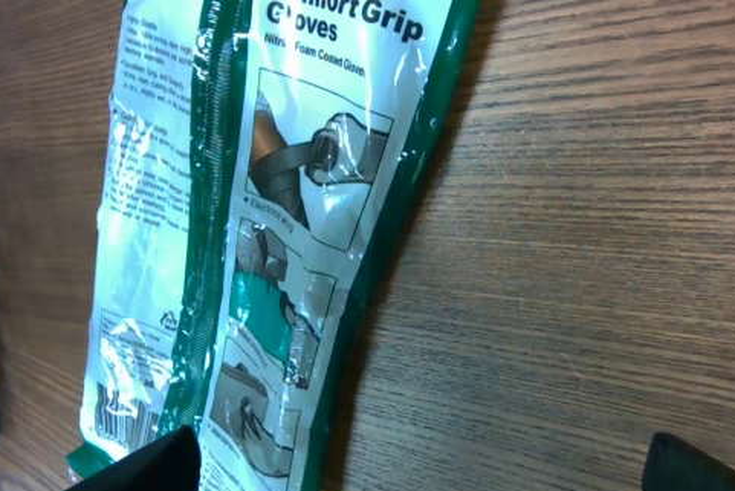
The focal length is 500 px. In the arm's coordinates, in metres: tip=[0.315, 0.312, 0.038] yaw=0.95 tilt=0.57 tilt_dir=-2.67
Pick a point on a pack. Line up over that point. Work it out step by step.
Pack: pixel (281, 94)
Spot straight below the gripper: (509, 374)
Gap right in the image ≈ -0.067 m
Gap up in the image ≈ 0.076 m
Image right, in the arm's axes = (cos(yaw), sin(yaw)) = (cos(0.95), sin(0.95)) = (0.582, 0.813)
Image up, in the arm's axes = (-sin(yaw), cos(yaw)) = (-0.813, 0.582)
Move = gap right * image right + gap up * image up = -0.067 * (0.582, 0.813) + 0.076 * (-0.813, 0.582) = (-0.101, -0.010) m
Target = tip + move = (0.315, 0.312) + (-0.101, -0.010) = (0.214, 0.302) m
Length of the move = sqrt((-0.101)^2 + (-0.010)^2) = 0.101 m
Already lined up (within 0.02 m)? 0.101 >= 0.02, so no
